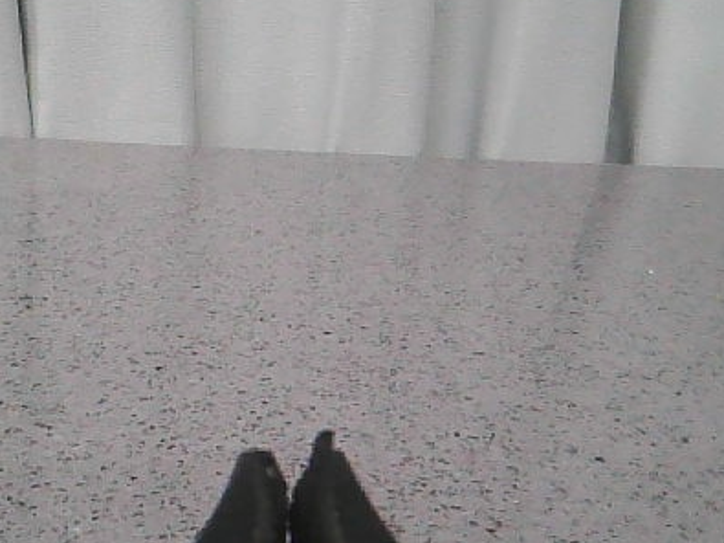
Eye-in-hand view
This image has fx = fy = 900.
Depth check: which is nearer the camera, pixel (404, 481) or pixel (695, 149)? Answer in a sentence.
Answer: I'd say pixel (404, 481).
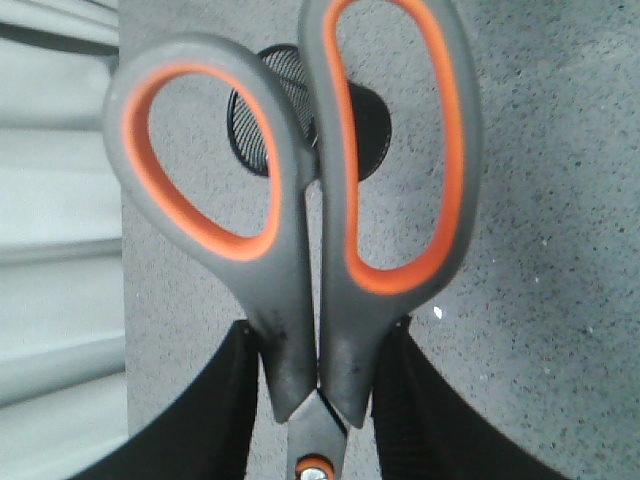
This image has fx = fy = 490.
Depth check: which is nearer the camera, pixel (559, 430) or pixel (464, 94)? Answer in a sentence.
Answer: I'd say pixel (464, 94).
